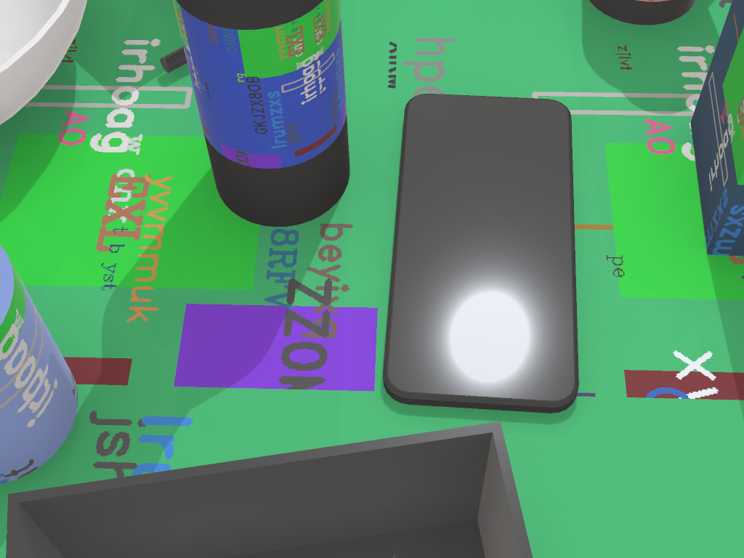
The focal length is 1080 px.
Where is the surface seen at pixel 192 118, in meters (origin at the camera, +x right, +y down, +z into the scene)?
(-0.083, -0.074, 0.496)

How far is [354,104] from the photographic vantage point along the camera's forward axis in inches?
19.63

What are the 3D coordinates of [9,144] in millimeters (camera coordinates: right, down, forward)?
(-165, -61, 490)

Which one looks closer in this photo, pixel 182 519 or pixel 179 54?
pixel 182 519

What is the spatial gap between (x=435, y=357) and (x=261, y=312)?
75 millimetres

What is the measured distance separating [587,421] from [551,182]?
0.11 meters

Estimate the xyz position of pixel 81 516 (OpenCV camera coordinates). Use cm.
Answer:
(-8.9, 7.3, 33.0)

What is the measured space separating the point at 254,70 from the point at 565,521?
0.20m

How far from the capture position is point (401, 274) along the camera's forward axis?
1.435 ft

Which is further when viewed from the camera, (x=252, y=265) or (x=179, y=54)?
(x=179, y=54)

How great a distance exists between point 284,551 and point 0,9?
0.31 m

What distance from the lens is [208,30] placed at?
370 mm

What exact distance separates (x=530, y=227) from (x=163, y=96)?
0.18 meters

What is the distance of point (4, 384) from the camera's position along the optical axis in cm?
35.1

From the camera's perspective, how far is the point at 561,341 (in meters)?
0.42

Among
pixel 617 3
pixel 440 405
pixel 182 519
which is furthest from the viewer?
pixel 617 3

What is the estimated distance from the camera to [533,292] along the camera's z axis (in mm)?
431

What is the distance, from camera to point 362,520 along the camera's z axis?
14.56 inches

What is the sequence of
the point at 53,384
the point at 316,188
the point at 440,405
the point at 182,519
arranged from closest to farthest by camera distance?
1. the point at 182,519
2. the point at 53,384
3. the point at 440,405
4. the point at 316,188

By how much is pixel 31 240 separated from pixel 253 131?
0.12m

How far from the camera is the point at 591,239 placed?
455mm

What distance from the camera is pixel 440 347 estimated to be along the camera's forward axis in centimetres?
41.9

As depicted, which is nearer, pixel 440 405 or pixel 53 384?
pixel 53 384
